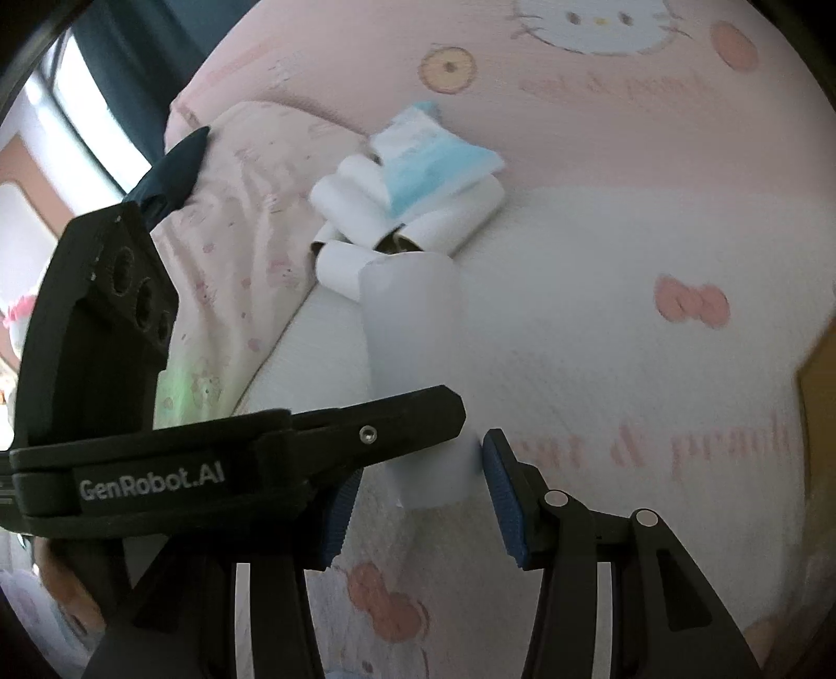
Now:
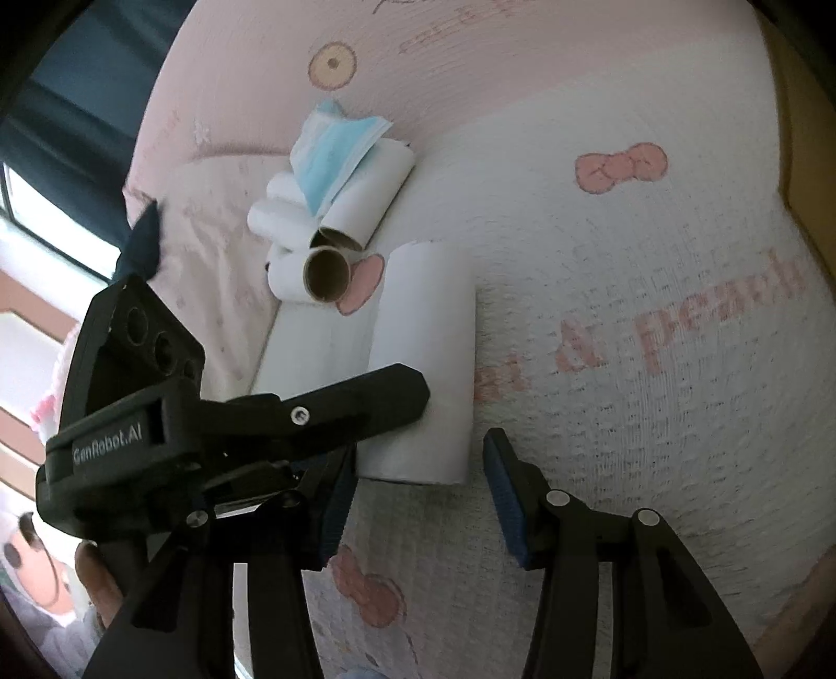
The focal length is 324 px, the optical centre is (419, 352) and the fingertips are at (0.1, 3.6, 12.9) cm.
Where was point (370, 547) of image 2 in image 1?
[400, 569]
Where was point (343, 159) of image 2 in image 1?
[444, 178]
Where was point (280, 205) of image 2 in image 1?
[353, 190]
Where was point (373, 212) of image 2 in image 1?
[451, 240]
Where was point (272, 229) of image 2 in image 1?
[336, 211]
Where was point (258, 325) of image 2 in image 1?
[288, 301]
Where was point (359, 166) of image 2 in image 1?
[458, 192]
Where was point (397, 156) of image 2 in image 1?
[491, 194]
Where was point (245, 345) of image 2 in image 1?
[270, 318]
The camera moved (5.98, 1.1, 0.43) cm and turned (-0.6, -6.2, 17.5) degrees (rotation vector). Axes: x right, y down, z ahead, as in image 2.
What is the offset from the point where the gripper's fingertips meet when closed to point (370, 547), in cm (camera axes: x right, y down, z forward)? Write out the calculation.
In image 1: (400, 569)
Lens distortion: too large to triangulate
Estimated depth ~ 12.8 cm
Right of the camera ~ -2.3 cm
Down from the camera ~ 9.0 cm
Offset = (right, down, depth) - fingertips = (-2.3, 9.0, 12.8) - (0.1, 3.6, 12.9) = (-2.4, 5.4, -0.1) cm
Between the fingers? no
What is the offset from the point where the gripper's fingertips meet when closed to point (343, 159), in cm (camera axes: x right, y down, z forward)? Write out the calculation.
In image 1: (444, 178)
Lens distortion: too large to triangulate
Estimated depth ~ 21.3 cm
Right of the camera ~ -5.9 cm
Down from the camera ~ -15.0 cm
Offset = (right, down, depth) - fingertips = (-5.9, -15.0, 21.3) - (0.1, 3.6, 12.9) = (-6.0, -18.6, 8.4) cm
Between the fingers? no
